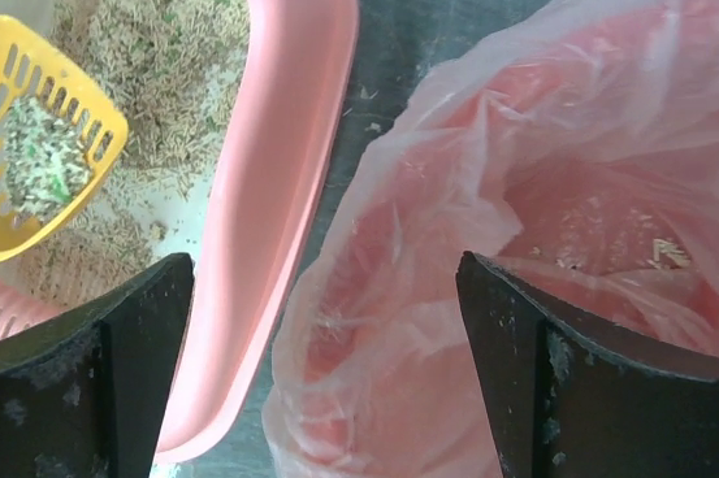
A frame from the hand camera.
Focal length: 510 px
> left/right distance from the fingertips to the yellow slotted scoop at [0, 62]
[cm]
17 cm to the left
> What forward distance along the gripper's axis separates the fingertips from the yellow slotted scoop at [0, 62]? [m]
About 0.14 m
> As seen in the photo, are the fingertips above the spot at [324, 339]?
Yes
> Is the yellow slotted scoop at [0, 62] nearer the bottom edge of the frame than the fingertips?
No
